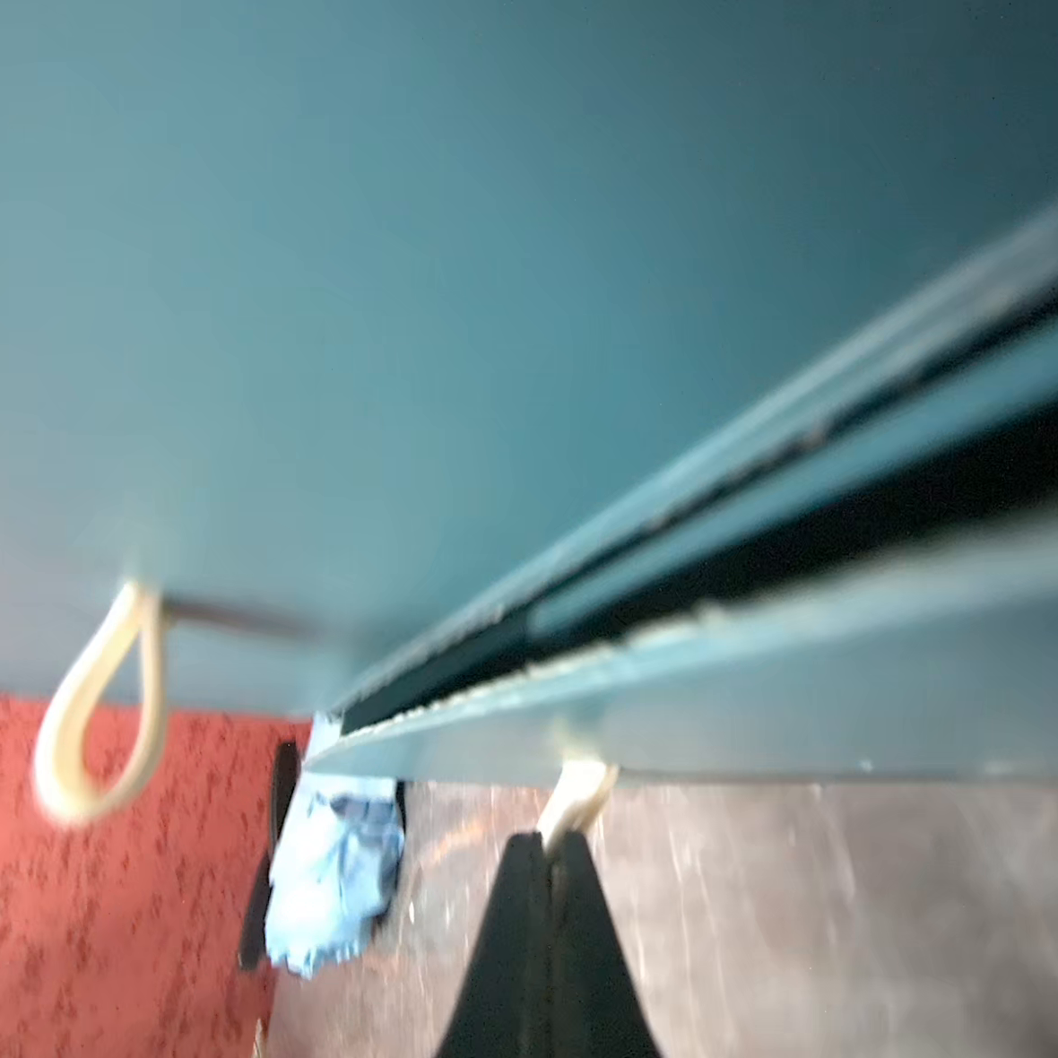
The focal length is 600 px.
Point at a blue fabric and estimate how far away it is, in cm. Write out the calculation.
Pixel: (342, 842)
Edges: (272, 864), (394, 886)
Span in the image = √((394 - 272)² + (886 - 864)²) = 124 px
Real span ≈ 6.3 cm
Depth = focal length · real span / span in the image = 600 · 6.3 / 124 = 30.5 cm
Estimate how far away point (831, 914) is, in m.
0.106
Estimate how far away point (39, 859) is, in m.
0.507
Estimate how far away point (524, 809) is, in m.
0.207
